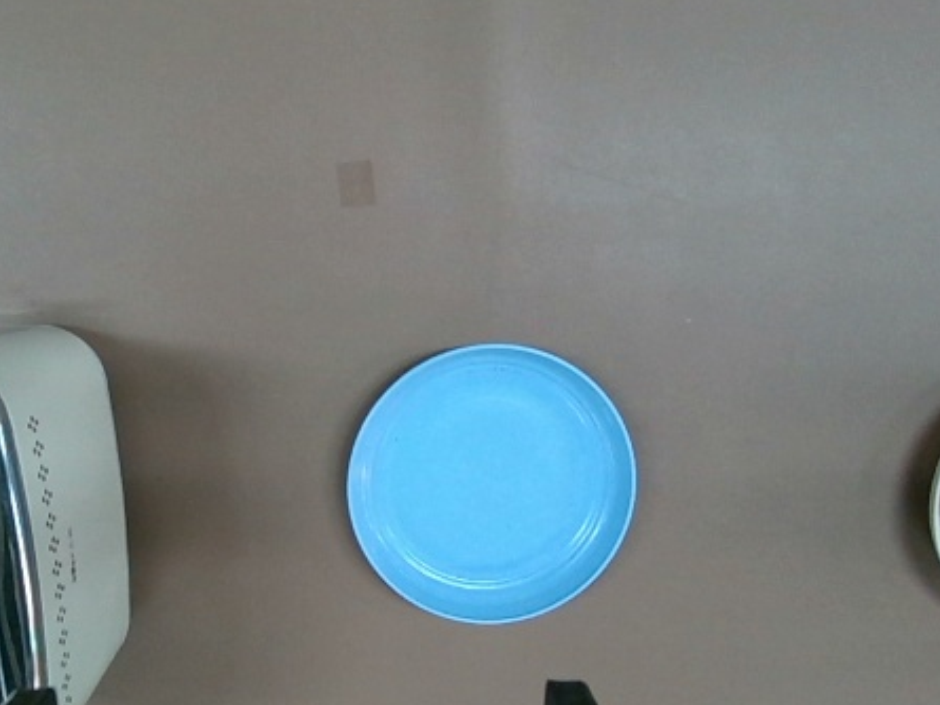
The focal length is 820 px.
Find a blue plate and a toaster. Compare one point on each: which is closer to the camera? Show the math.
Blue plate: pixel (491, 484), depth ≈ 57.6 cm
Toaster: pixel (68, 488), depth ≈ 45.8 cm
Compare the depths: 45.8 < 57.6
Closer to the camera: toaster
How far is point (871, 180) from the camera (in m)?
0.552
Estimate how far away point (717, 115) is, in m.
0.544
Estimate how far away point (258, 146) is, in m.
0.544
